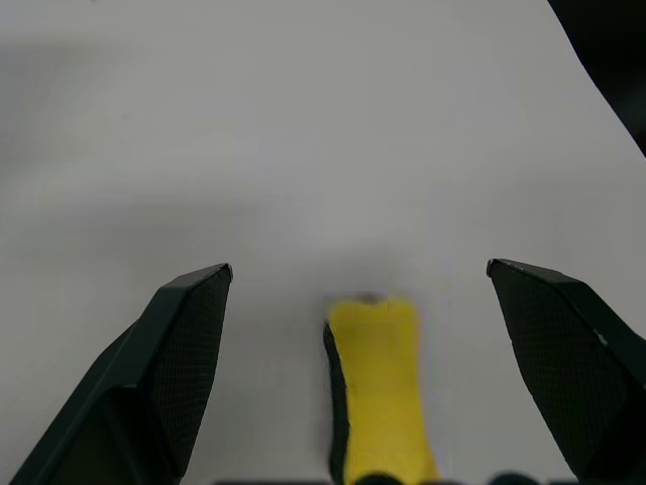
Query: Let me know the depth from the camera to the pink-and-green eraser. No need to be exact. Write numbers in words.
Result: pink-and-green eraser not found
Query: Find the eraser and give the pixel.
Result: (380,389)
